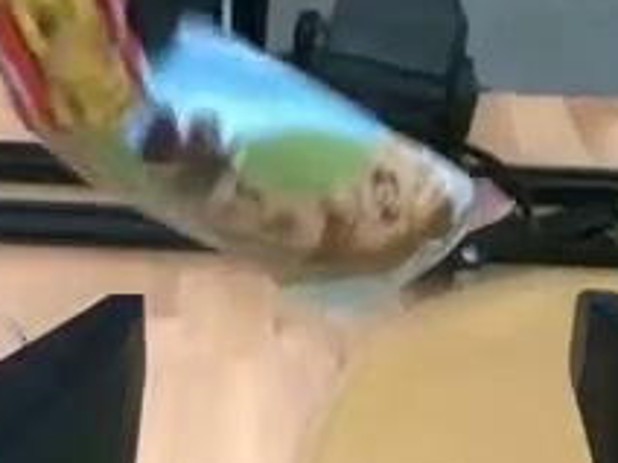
Please identify which of the spot at pixel (599, 4) and the spot at pixel (377, 368) is nearest the camera.
(A) the spot at pixel (377, 368) (B) the spot at pixel (599, 4)
(A)

How far away from the viewer does the spot at pixel (330, 333) sit?
(A) 21.2 inches (B) 38.9 inches
(A)

42 inches — is the spot at pixel (564, 336) closer than that to the camera?
(A) Yes (B) No
(A)

Could you estimate how far the spot at pixel (27, 257) is from the camera?
(A) 21.9 inches (B) 15.6 inches (C) 7.8 inches (D) 11.0 inches
(A)

For the log: distance between the spot at pixel (27, 257) and the spot at pixel (552, 234)?
(A) 6.4 inches (B) 24.5 inches (C) 12.5 inches (D) 47.9 inches
(C)

What is the depth value of the spot at pixel (243, 365)?
(A) 6.1 inches (B) 11.2 inches (C) 20.4 inches
(C)

